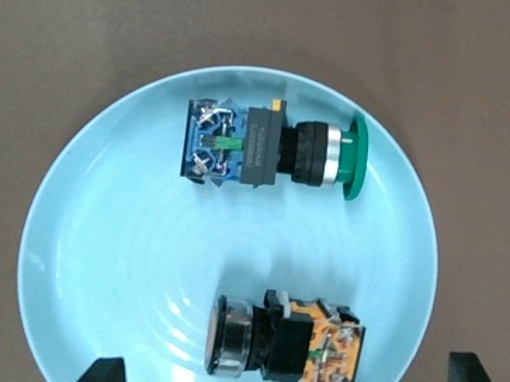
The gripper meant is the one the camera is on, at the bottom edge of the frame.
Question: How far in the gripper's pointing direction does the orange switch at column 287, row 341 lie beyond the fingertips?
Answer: Estimated 7.1 cm.

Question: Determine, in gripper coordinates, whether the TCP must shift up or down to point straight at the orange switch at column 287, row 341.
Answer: Move the gripper down.

